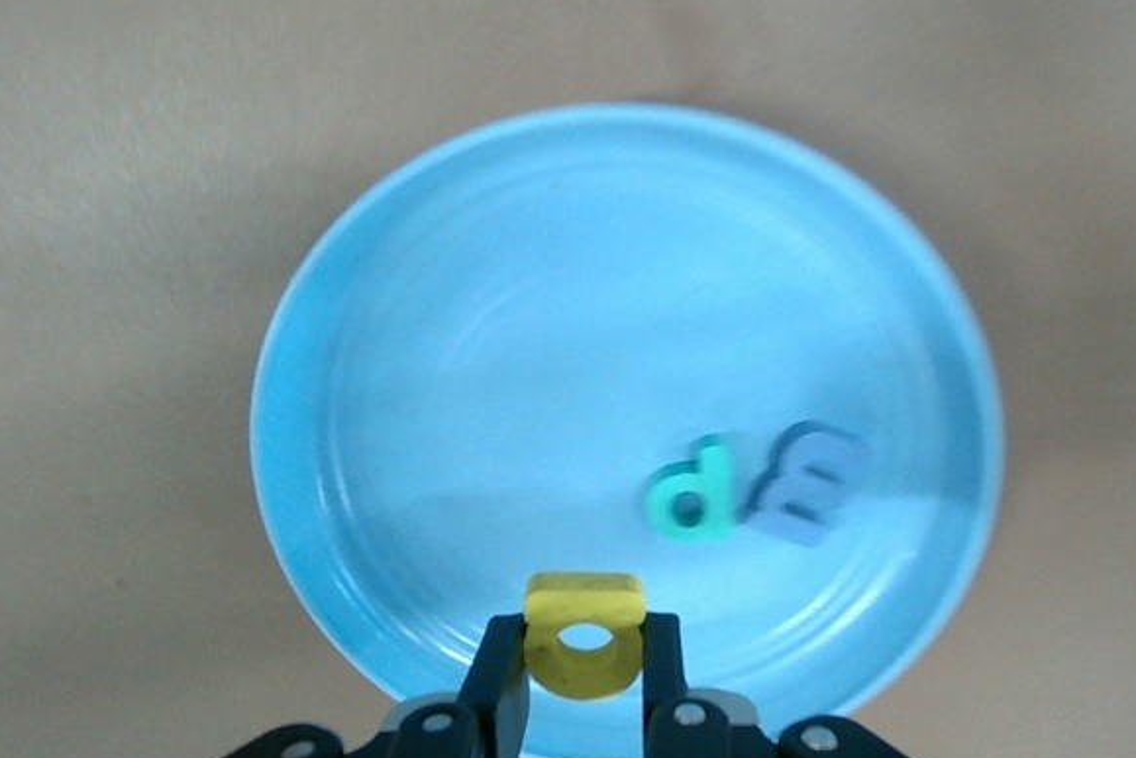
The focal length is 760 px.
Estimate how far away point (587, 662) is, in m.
0.15
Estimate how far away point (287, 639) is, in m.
0.25
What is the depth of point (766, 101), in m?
0.19
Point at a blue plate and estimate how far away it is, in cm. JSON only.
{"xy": [589, 291], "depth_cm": 20.3}
